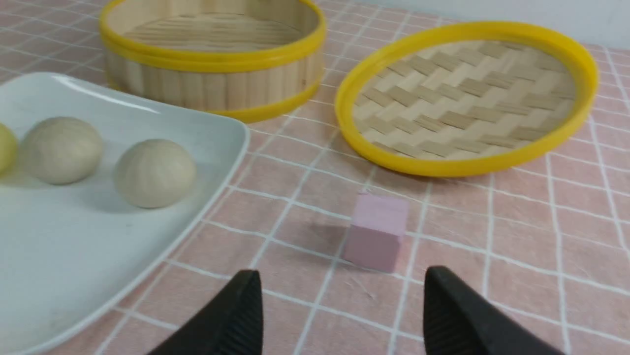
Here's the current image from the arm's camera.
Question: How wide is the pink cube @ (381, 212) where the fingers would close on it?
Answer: 0.032 m

